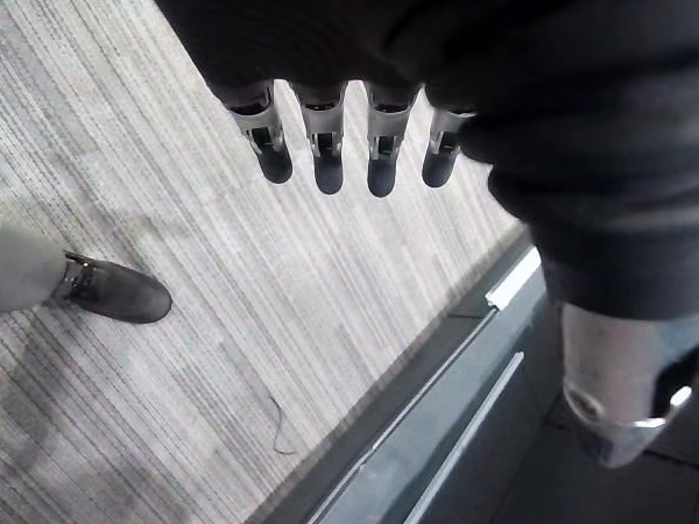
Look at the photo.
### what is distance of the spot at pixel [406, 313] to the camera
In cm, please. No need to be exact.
72 cm.

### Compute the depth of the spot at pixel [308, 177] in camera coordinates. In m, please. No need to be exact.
0.63 m.

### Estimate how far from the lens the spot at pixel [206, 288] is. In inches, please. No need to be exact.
21 in.

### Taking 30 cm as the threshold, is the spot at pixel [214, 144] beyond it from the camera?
Yes.

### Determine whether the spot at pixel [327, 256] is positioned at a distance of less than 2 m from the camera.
Yes.

